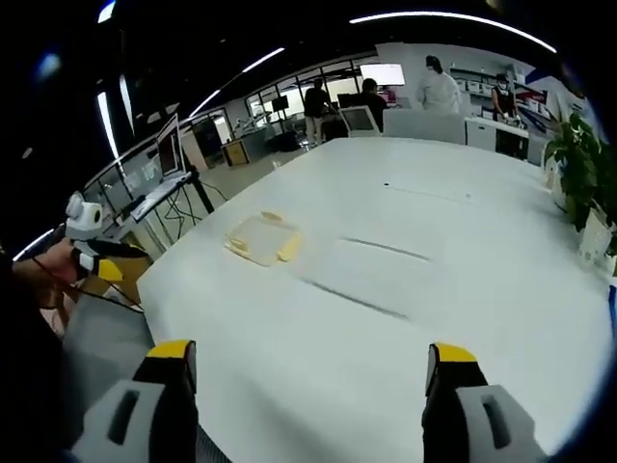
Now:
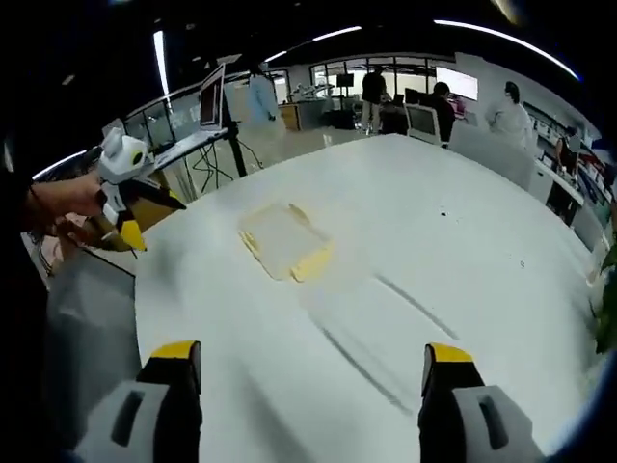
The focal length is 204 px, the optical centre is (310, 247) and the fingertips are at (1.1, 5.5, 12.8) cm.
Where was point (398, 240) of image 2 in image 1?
[355, 211]
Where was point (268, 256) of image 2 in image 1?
[255, 252]
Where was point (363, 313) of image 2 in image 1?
[343, 264]
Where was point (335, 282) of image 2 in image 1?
[313, 252]
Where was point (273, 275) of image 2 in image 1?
[263, 264]
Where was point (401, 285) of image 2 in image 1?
[367, 239]
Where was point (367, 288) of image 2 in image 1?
[340, 248]
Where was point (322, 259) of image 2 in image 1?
[298, 241]
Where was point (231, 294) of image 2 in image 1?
[234, 287]
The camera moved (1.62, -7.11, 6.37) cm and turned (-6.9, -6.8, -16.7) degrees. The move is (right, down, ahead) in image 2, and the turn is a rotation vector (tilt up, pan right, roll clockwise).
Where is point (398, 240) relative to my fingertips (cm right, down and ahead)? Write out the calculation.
In image 1: (355, 211)
Lens distortion: small
With the camera's turn undone = (355, 211) rotated by (6.9, 6.8, 16.7) degrees = (395, 203)
Parallax in y = 203 − 240 = -37 px
Pixels from centre = 203 − 247 = -44 px
Depth = (focal length × move down − pixels from centre × move ahead) / parallax = (204 × (-7.11) − (-44) × 6.37) / (-37) = (-1450.44 − (-280.28)) / (-37) = -1170.16 / (-37) = 31.6 cm
Right of the camera ≈ 14.6 cm
Down from the camera ≈ -1.1 cm
From the fingertips = (right, down, depth) − fingertips = (14.6, -1.1, 31.6) − (1.1, 5.5, 12.8) = (13.5, -6.6, 18.8) cm
Between the fingers? no
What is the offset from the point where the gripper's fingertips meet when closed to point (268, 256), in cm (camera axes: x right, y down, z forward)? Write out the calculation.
In image 1: (255, 252)
Lens distortion: small
With the camera's turn undone = (255, 252) rotated by (6.9, 6.8, 16.7) degrees = (284, 216)
Parallax in y = 216 − 256 = -40 px
Pixels from centre = 216 − 247 = -31 px
Depth = (focal length × move down − pixels from centre × move ahead) / parallax = (204 × (-7.11) − (-31) × 6.37) / (-40) = (-1450.44 − (-197.47)) / (-40) = -1252.97 / (-40) = 31.3 cm
Right of the camera ≈ -6.6 cm
Down from the camera ≈ 1.4 cm
From the fingertips = (right, down, depth) − fingertips = (-6.6, 1.4, 31.3) − (1.1, 5.5, 12.8) = (-7.7, -4.1, 18.5) cm
Between the fingers? no
